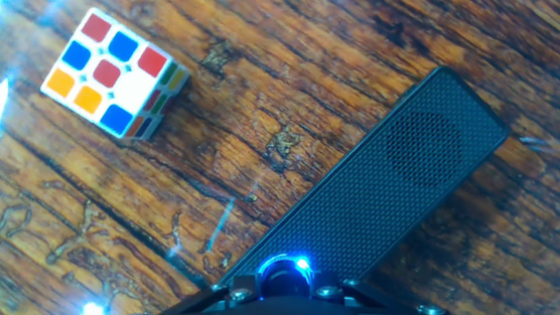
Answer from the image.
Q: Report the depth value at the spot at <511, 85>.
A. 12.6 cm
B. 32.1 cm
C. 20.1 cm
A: B.
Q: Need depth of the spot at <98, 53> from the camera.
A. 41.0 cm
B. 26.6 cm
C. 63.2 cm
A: B.
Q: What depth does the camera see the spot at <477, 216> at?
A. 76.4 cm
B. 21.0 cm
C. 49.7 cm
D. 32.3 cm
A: D.
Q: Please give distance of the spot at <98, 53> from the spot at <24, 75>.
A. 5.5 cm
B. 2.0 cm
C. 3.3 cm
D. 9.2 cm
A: D.
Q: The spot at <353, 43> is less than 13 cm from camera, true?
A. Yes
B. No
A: B.
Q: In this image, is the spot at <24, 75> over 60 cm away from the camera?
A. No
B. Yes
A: A.
